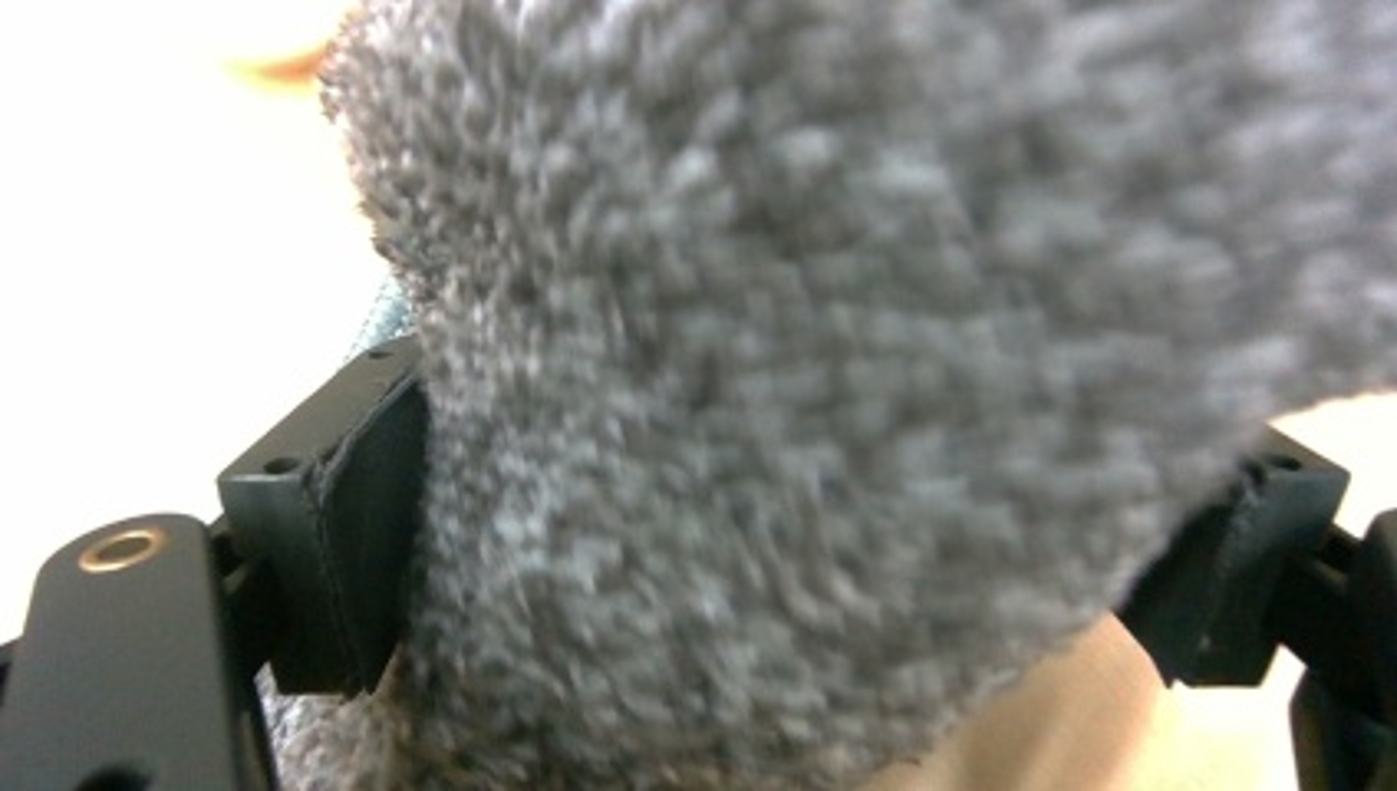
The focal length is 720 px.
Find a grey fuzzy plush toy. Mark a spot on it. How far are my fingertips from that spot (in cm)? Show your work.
Where the fingertips would meet: pixel (730, 364), depth ≈ 10.8 cm
Grey fuzzy plush toy: pixel (825, 298), depth ≈ 5.4 cm
Forward = object depth − fingertip depth = 5.4 − 10.8 = -5.4 cm
Right of the fingertips ≈ 0.5 cm
Down from the fingertips ≈ -0.3 cm
Straight-line distance = √(forward² + right² + down²) = √((-5.4)² + 0.5² + (-0.3)²) = 5.4 cm
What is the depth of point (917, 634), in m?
0.061
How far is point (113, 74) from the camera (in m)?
0.163
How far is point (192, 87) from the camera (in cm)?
15.8
